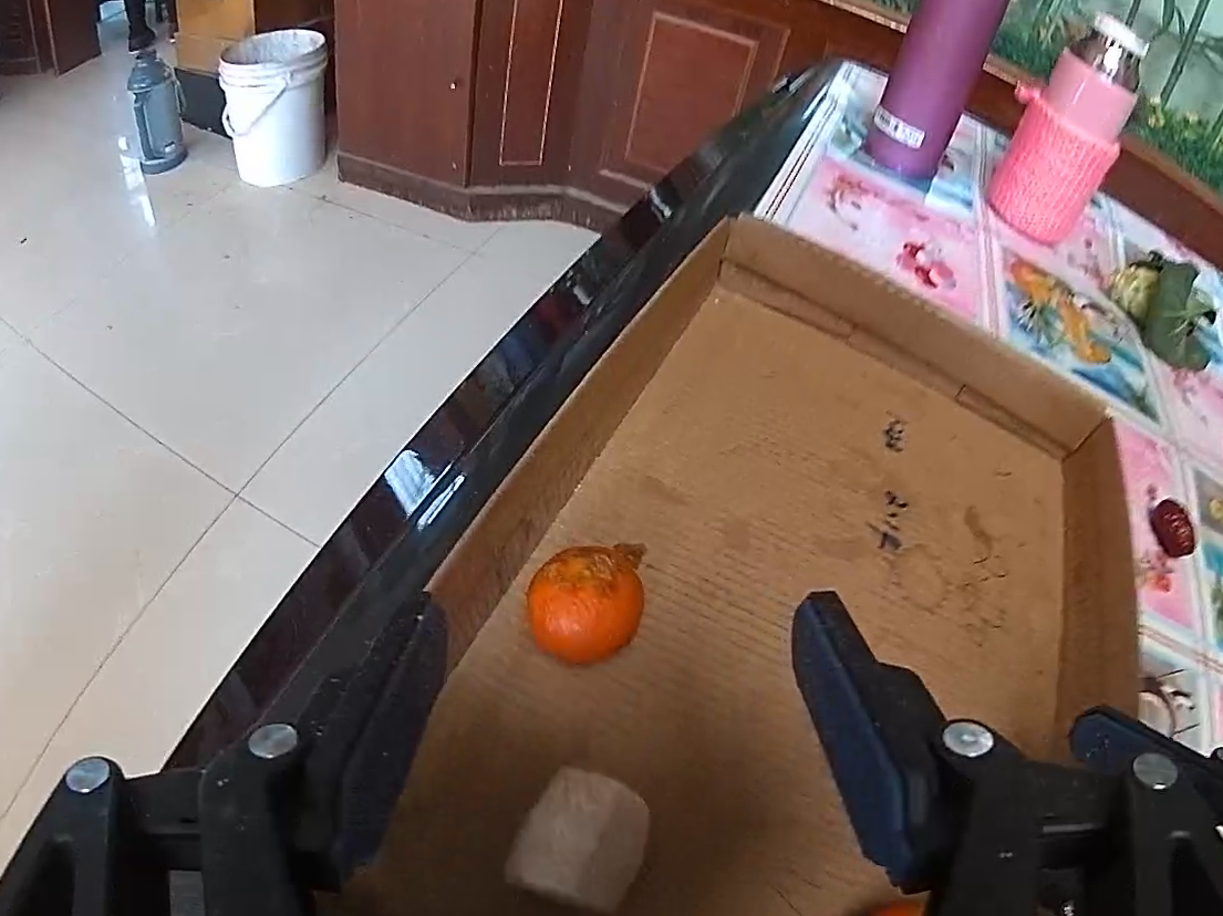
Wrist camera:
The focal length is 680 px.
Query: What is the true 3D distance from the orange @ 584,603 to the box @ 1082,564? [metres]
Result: ~0.207m
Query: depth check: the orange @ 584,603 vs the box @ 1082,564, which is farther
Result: The box
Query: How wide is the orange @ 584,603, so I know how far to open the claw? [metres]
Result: ~0.032m
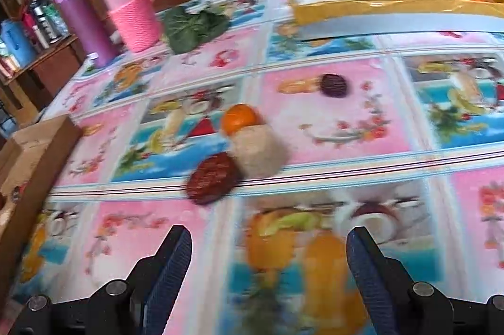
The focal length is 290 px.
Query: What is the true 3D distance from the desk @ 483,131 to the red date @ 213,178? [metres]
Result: ~0.208m
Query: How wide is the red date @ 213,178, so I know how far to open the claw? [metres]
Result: ~0.028m
